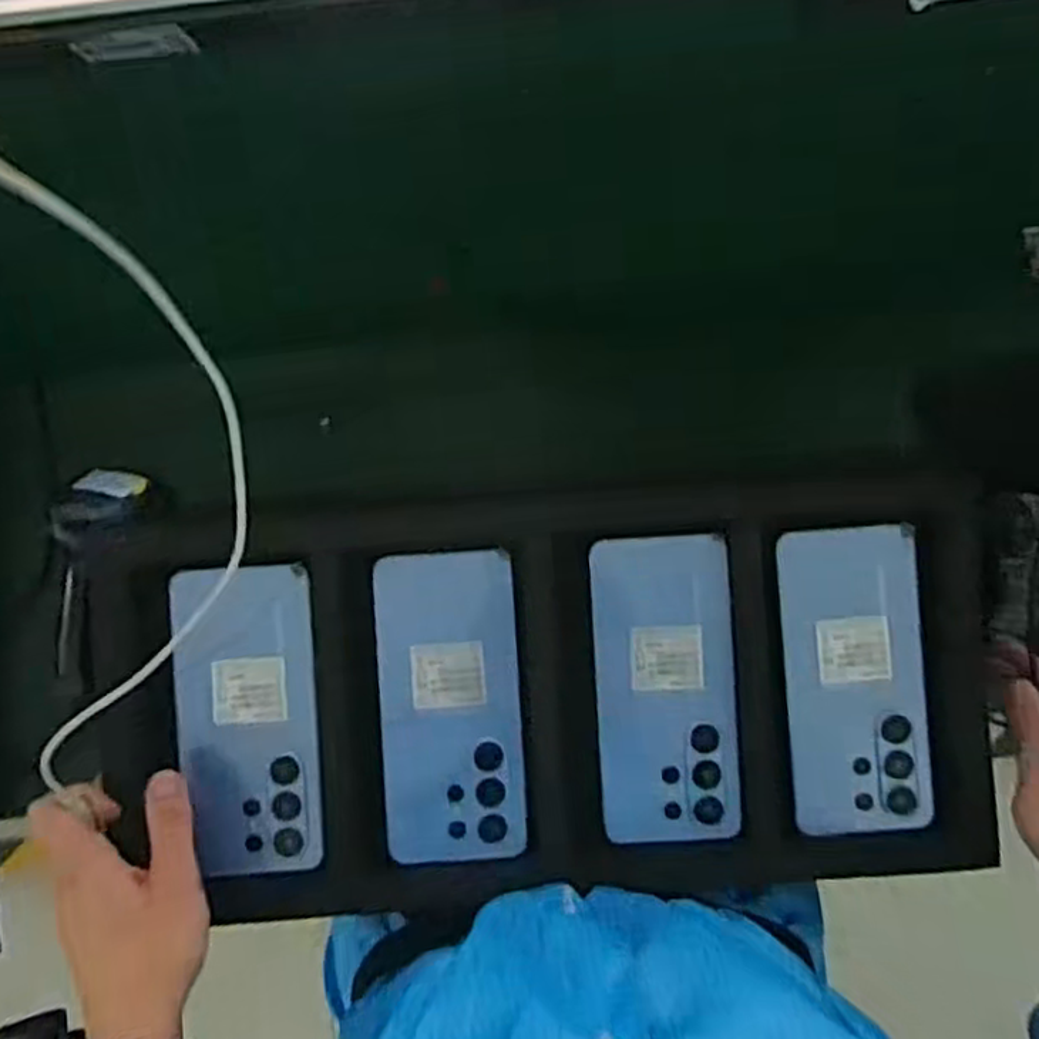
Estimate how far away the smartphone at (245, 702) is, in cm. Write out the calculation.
Opposite edges: (240, 568), (261, 874)
Physical size across the line of sight ~ 17.2 cm
Size in pixels = sqrt((261 - 240)**2 + (874 - 568)**2) = 307 px
Focal length ~ 930 px
Depth = focal length * physical size / size in pixels = 930 * 17.2 / 307 = 52.1 cm
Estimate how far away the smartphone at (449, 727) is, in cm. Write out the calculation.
Opposite edges: (440, 552), (459, 862)
Physical size across the line of sight ~ 17.3 cm
Size in pixels = sqrt((459 - 440)**2 + (862 - 552)**2) = 311 px
Depth = focal length * physical size / size in pixels = 930 * 17.3 / 311 = 51.7 cm
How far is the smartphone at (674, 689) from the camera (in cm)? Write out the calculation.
Opposite edges: (658, 535), (676, 843)
Physical size across the line of sight ~ 17.2 cm
Size in pixels = sqrt((676 - 658)**2 + (843 - 535)**2) = 309 px
Depth = focal length * physical size / size in pixels = 930 * 17.2 / 309 = 51.8 cm
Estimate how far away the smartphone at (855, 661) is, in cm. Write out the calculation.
Opposite edges: (843, 528), (865, 833)
Physical size across the line of sight ~ 17.0 cm
Size in pixels = sqrt((865 - 843)**2 + (833 - 528)**2) = 306 px
Depth = focal length * physical size / size in pixels = 930 * 17.0 / 306 = 51.7 cm
